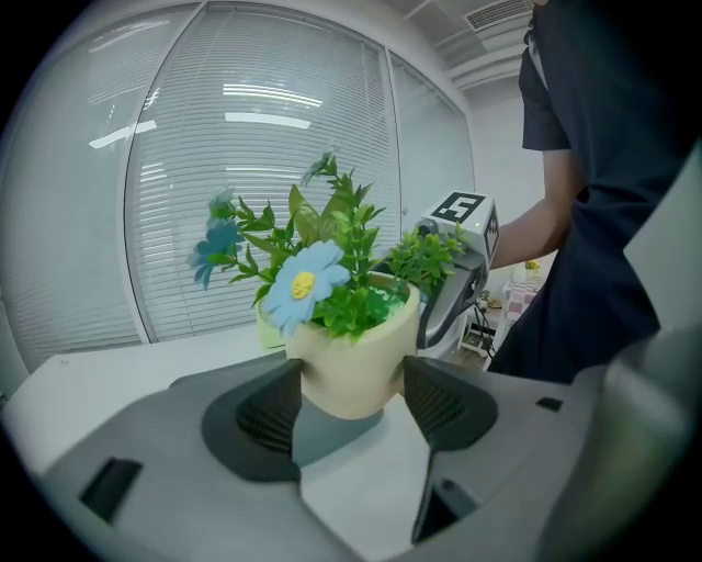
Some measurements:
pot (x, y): (348, 368)
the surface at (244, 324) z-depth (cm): 46.7
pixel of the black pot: Not in frame.
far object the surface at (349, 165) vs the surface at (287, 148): surface at (349, 165)
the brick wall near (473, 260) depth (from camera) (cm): Not in the image.
